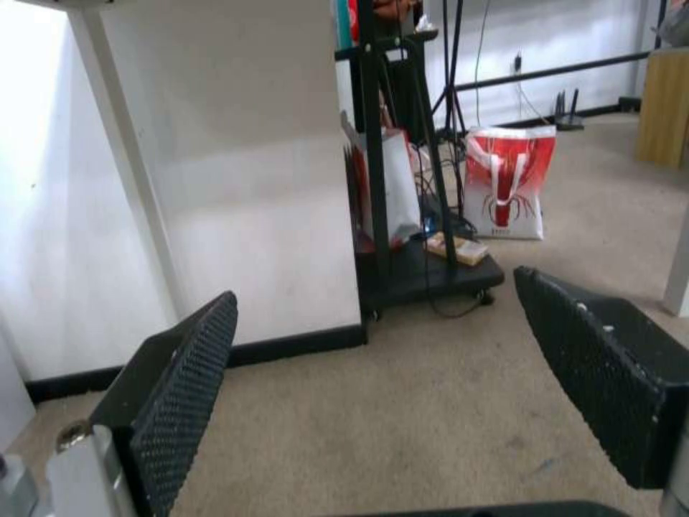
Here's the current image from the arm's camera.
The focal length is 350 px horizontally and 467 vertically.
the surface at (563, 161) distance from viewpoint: 2.072 meters
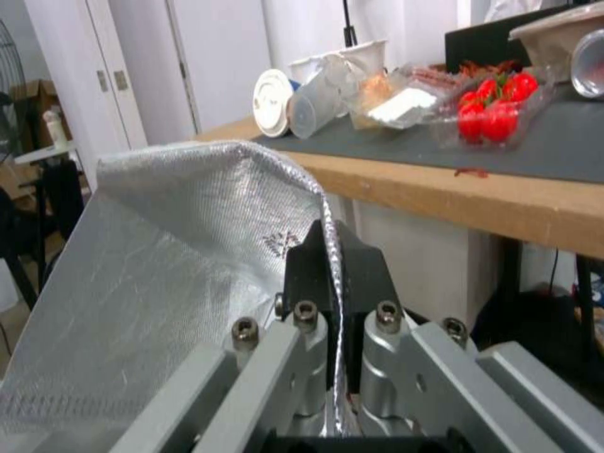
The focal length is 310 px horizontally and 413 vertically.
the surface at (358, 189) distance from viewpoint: 0.314 meters
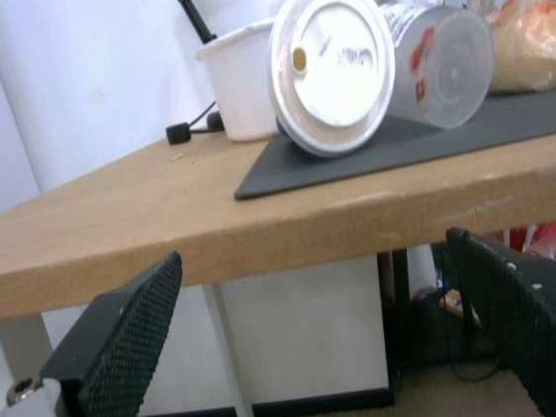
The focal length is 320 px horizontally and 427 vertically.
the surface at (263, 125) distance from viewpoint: 0.376 meters
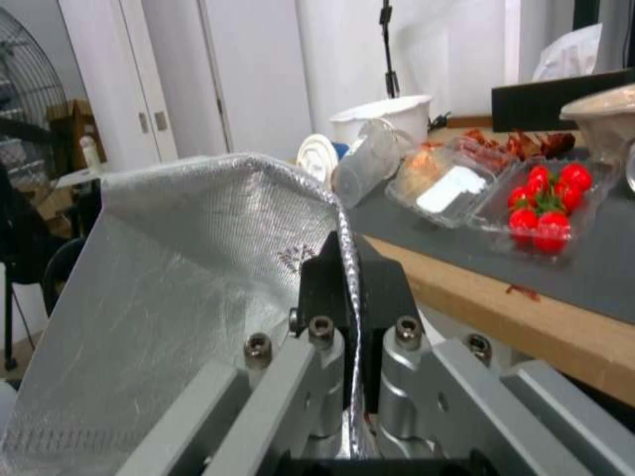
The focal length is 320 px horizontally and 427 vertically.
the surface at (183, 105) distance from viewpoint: 1.104 meters
